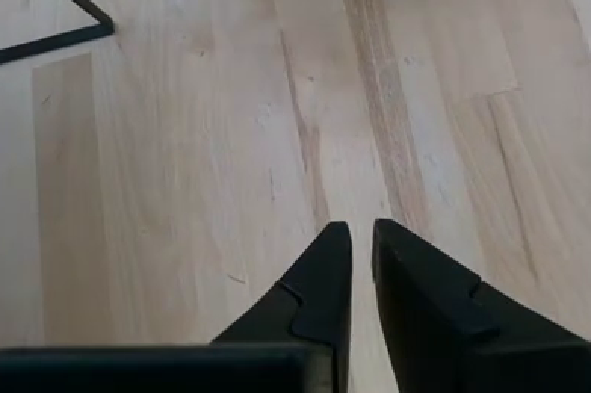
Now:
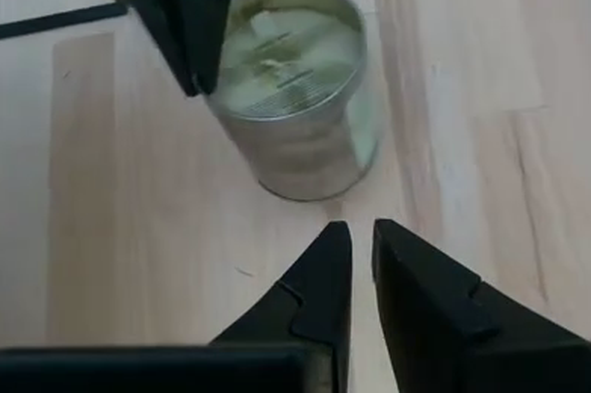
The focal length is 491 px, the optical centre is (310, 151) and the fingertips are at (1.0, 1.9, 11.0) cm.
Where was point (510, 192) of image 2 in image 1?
[492, 175]
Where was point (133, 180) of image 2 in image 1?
[119, 195]
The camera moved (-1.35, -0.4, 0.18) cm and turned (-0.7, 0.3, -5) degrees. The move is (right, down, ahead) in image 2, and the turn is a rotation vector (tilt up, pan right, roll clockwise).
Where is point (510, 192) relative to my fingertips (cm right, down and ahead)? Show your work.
Same point in image 1: (492, 175)
Lens distortion: small
With the camera's turn undone = (492, 175) rotated by (0.7, -0.3, 5) degrees = (486, 185)
Parallax in x = 486 - 510 = -24 px
Pixels from centre = 486 - 310 = 176 px
Depth = (focal length × move right - pixels from centre × move ahead) / parallax = (491 × (-1.35) - 176 × 0.18) / (-24) = (-662.85 - 31.68) / (-24) = -694.53 / (-24) = 28.9 cm
Right of the camera = (x - centre x) × depth / focal length = (510 - 310) × 28.9 / 491 = 11.8 cm
Down from the camera = (y - centre y) × depth / focal length = (192 - 151) × 28.9 / 491 = 2.4 cm
Offset = (right, down, depth) - fingertips = (11.8, 2.4, 28.9) - (1.0, 1.9, 11.0) = (10.8, 0.5, 17.9) cm
Between the fingers? no
